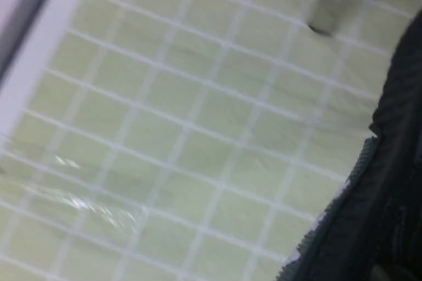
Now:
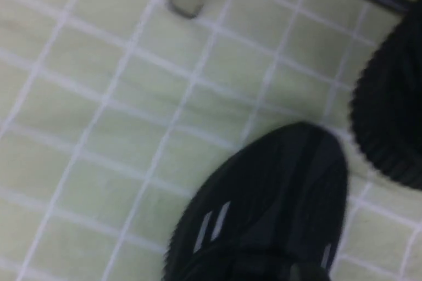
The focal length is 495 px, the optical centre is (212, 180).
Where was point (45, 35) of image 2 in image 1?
[214, 58]
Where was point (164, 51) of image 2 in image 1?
[306, 63]
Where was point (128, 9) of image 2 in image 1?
[277, 31]
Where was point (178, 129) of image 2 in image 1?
[320, 125]
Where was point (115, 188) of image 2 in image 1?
[270, 173]
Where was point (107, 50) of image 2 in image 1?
[261, 66]
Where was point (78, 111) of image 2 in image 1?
[240, 114]
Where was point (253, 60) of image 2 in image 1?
[382, 65]
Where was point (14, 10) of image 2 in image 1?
[191, 40]
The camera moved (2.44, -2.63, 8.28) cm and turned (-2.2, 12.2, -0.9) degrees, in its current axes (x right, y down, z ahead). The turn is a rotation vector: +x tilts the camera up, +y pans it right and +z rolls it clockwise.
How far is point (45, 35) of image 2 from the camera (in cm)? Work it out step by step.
Same point in image 1: (214, 58)
Lens distortion: small
Without the rotation = (214, 58) rotated by (2.2, -12.2, 0.9) degrees = (109, 34)
Shift in x = 109 - 45 = 64 px
Pixels from centre = 109 - 212 = -103 px
Depth = (focal length × move right - pixels from centre × move ahead) / shift = (495 × 2.44 - (-103) × 8.28) / 64 = (1207.8 - (-852.84)) / 64 = 2060.64 / 64 = 32.2 cm
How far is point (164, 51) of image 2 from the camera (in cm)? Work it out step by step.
Same point in image 1: (306, 63)
Lens distortion: small
Without the rotation = (306, 63) rotated by (2.2, -12.2, 0.9) degrees = (202, 46)
Shift in x = 202 - 164 = 38 px
Pixels from centre = 202 - 212 = -10 px
Depth = (focal length × move right - pixels from centre × move ahead) / shift = (495 × 2.44 - (-10) × 8.28) / 38 = (1207.8 - (-82.8)) / 38 = 1290.6 / 38 = 34.0 cm
